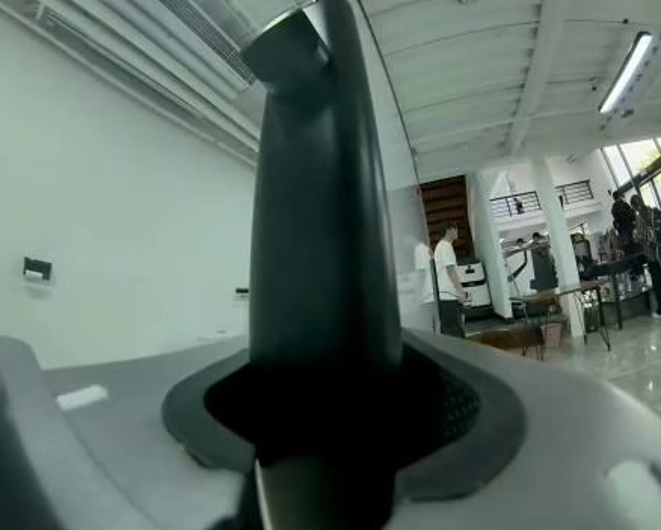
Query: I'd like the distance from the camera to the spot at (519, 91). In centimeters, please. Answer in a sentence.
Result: Relative to the camera, the spot at (519, 91) sits at a depth of 147.7 centimeters.
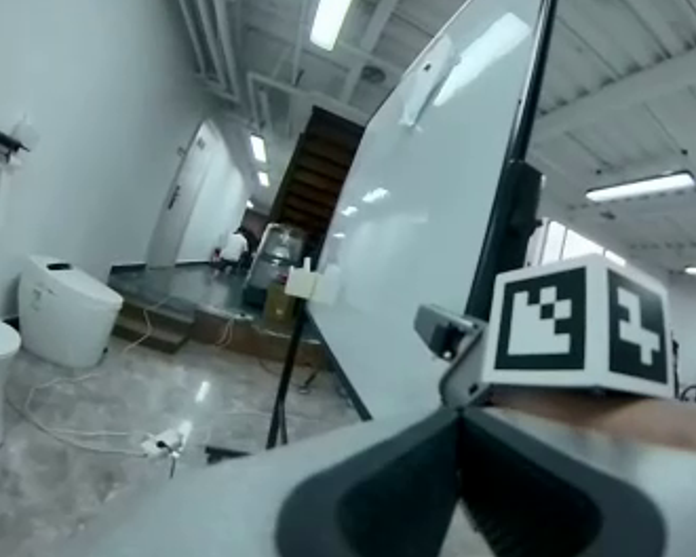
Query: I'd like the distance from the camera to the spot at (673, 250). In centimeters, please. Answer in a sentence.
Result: Relative to the camera, the spot at (673, 250) sits at a depth of 309.6 centimeters.
